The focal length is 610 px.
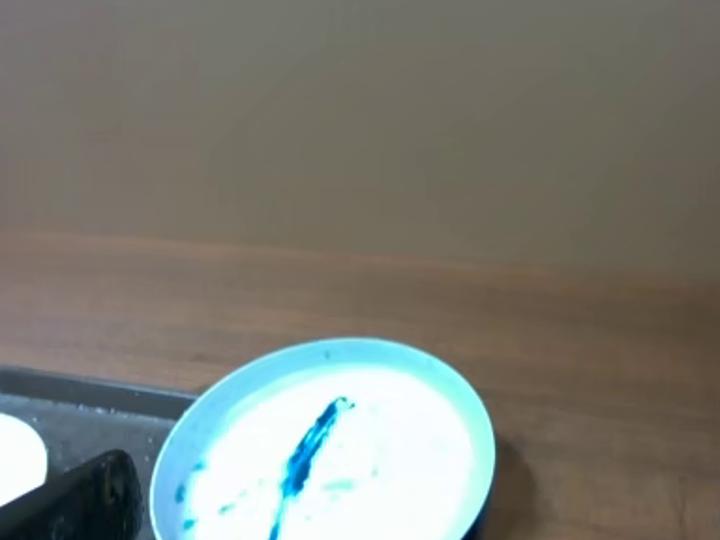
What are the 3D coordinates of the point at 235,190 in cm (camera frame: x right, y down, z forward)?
(-13.3, -8.7, 68.3)

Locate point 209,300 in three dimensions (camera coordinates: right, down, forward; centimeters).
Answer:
(-13.8, 2.9, 59.0)

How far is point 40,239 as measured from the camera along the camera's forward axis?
0.77 meters

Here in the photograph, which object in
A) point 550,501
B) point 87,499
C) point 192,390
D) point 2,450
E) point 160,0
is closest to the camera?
point 87,499

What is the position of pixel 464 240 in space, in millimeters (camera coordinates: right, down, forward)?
(109, -30, 623)

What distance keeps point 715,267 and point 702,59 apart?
198 mm

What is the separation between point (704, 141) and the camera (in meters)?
0.51

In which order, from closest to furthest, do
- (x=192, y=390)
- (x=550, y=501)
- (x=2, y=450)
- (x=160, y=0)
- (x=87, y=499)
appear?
(x=87, y=499) → (x=550, y=501) → (x=2, y=450) → (x=192, y=390) → (x=160, y=0)

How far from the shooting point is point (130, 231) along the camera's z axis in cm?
75.3

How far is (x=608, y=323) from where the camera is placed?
1.639 ft

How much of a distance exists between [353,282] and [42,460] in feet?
1.02

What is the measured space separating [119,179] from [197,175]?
10.3 cm

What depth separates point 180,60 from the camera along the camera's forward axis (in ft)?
2.09

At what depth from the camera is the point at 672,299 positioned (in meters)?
0.53

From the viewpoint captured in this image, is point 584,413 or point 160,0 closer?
point 584,413

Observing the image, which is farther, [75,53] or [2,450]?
[75,53]

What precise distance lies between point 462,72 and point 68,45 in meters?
0.42

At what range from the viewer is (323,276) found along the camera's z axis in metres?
0.62

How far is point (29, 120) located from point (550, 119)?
0.58 meters

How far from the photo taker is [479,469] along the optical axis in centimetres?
32.4

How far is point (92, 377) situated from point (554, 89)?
1.446 feet

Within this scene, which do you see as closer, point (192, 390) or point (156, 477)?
point (156, 477)

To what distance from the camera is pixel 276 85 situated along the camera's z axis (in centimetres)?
61.6
